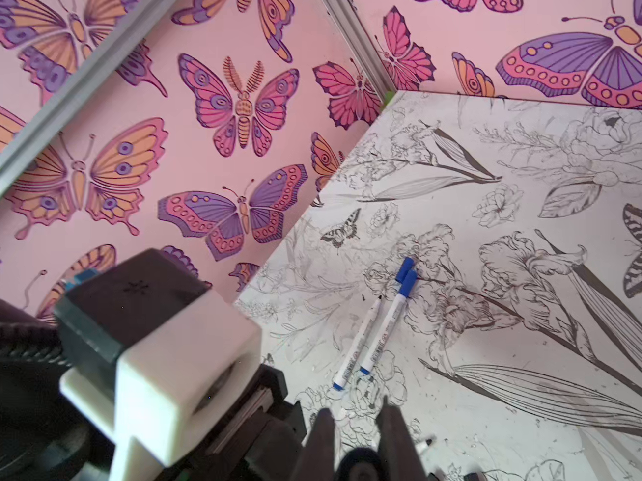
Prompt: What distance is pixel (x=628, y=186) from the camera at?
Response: 318 millimeters, roughly.

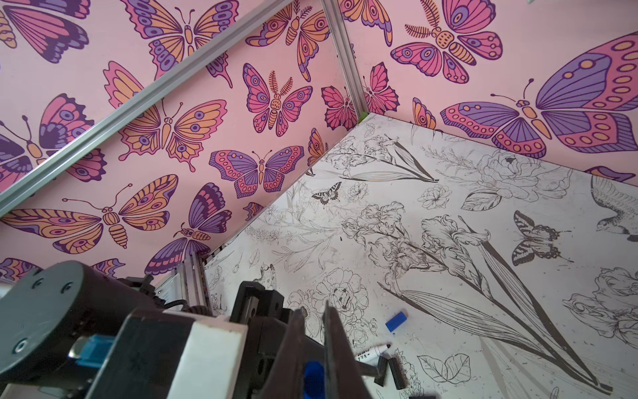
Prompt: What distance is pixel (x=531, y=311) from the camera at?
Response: 310 millimeters, roughly.

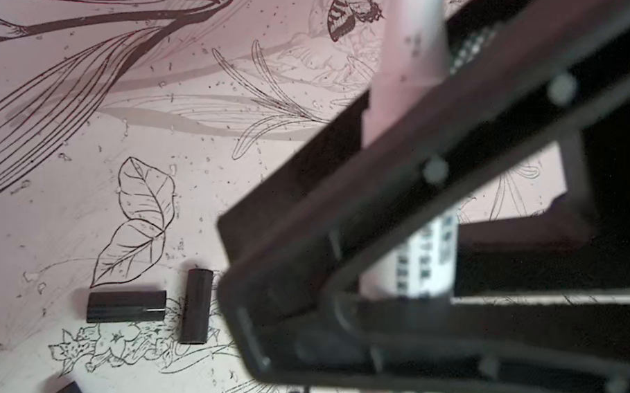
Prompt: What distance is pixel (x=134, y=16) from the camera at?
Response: 295 millimeters, roughly.

